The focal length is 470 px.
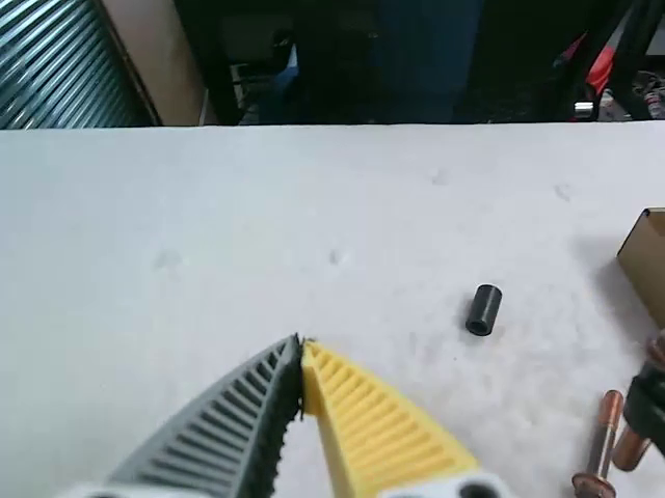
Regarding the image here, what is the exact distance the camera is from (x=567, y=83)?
0.707 metres

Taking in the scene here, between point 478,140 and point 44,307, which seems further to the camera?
point 478,140

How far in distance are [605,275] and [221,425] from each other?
13.39 inches

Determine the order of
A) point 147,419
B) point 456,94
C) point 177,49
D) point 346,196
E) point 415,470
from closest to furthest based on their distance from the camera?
point 415,470
point 147,419
point 346,196
point 456,94
point 177,49

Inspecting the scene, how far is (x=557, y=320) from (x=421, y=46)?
319mm

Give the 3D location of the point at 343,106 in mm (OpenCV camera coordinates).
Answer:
(14, -193, 629)

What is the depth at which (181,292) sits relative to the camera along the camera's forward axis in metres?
0.348

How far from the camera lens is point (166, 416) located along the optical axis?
0.281 m

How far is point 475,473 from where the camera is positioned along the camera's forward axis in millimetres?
76

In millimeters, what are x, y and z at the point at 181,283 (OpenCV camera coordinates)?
(-114, 25, 354)

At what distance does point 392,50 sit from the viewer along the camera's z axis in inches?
19.75

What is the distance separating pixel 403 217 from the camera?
0.398m

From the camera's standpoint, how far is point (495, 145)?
46.9 centimetres

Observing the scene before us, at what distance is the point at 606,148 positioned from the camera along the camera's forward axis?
1.509 feet

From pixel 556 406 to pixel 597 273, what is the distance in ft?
0.399

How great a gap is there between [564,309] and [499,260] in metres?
0.058

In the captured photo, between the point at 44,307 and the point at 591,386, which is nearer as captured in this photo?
the point at 591,386

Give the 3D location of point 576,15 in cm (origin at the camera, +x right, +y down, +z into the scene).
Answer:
(31.2, -30.2, 60.3)

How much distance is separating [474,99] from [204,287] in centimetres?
52.8

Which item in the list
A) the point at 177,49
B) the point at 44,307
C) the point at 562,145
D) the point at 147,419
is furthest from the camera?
the point at 177,49

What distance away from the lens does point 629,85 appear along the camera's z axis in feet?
5.555

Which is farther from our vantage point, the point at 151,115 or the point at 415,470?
the point at 151,115

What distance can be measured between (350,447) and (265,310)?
0.253 meters
